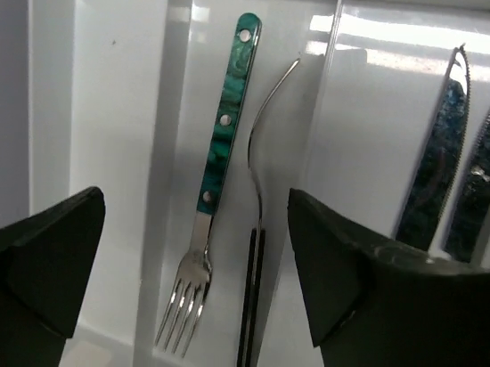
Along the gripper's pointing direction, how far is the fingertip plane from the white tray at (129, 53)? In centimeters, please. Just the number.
10.3

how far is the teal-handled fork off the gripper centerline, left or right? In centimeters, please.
0.8 to the left

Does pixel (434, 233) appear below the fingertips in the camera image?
yes

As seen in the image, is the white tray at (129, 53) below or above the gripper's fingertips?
above

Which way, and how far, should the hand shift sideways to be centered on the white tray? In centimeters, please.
4.3 to the left

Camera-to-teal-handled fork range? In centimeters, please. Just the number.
24.1

